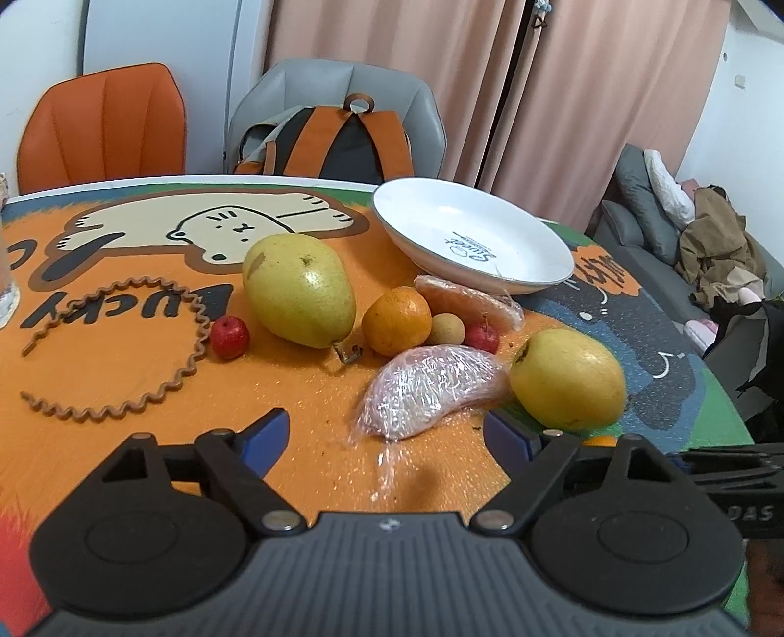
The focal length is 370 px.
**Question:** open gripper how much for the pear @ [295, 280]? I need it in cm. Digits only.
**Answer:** 5.8

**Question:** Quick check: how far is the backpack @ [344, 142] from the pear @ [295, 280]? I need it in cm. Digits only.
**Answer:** 55.3

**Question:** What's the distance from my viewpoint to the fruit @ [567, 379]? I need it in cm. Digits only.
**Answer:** 17.5

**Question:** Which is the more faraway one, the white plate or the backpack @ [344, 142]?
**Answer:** backpack

